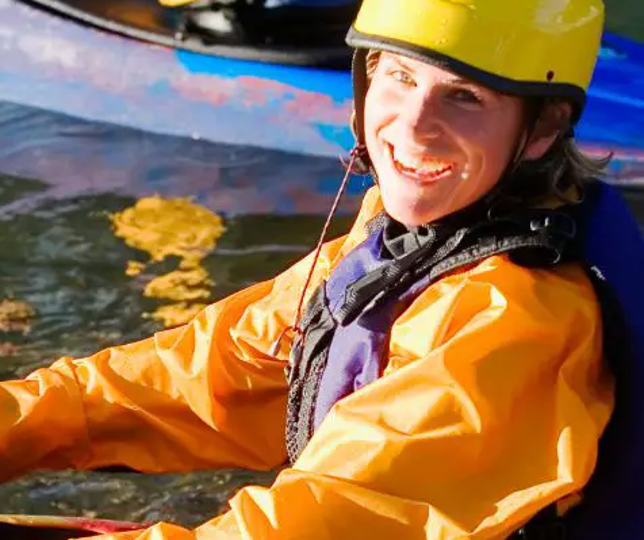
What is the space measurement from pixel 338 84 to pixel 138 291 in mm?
1076

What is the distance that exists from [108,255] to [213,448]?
2850 millimetres

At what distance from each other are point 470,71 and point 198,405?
2.58 feet

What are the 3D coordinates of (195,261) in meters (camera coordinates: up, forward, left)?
(0.02, 5.63, 0.38)

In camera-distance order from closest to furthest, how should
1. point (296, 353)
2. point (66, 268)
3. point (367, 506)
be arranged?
point (367, 506) < point (296, 353) < point (66, 268)

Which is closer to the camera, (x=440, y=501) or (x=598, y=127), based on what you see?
(x=440, y=501)

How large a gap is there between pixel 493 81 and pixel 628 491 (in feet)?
1.75

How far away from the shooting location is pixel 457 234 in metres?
2.35

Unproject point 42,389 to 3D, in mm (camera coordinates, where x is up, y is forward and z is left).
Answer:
(-180, 2807, 424)

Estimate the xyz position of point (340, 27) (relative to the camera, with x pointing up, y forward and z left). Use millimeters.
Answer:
(782, 6038, -59)

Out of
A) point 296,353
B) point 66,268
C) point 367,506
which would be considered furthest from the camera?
point 66,268

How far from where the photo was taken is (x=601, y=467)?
7.55 ft

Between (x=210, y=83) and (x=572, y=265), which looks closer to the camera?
(x=572, y=265)

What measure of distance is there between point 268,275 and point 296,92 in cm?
81

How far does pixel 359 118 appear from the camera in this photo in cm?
257

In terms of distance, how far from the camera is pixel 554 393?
2.18 m

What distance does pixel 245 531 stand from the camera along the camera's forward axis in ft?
7.07

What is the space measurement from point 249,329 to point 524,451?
76 cm

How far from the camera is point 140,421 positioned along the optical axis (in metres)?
2.83

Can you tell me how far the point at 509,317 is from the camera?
2.18 meters

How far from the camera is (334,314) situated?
8.11ft

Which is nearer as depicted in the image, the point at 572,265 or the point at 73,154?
the point at 572,265

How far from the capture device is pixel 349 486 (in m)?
2.14
